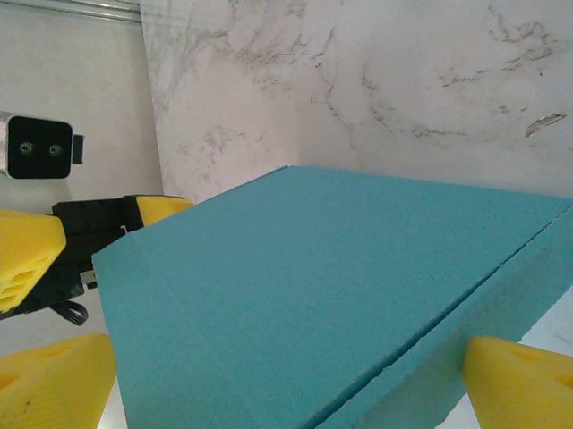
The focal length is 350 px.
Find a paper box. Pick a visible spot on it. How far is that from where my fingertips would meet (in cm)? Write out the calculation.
Where the fingertips would meet: pixel (288, 353), depth ~ 9.3 cm
Paper box: pixel (313, 297), depth ~ 10.8 cm
Ahead = object depth - fingertip depth = 10.8 - 9.3 = 1.5 cm
Right of the fingertips ~ 0.8 cm
Down from the fingertips ~ -1.1 cm
Total distance = sqrt(ahead**2 + right**2 + down**2) = sqrt(1.5**2 + 0.8**2 + (-1.1)**2) = 2.0 cm
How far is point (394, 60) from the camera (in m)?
0.195
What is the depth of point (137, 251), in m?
0.186
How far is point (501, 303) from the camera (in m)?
0.100
